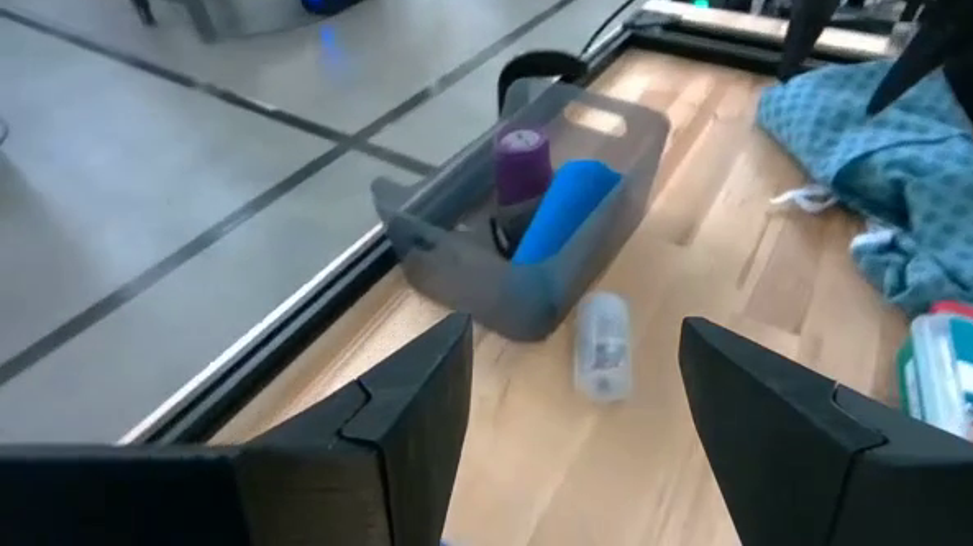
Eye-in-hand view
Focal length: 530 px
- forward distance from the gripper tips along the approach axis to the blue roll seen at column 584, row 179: 25.1 centimeters
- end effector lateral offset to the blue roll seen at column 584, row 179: right 2.6 centimeters
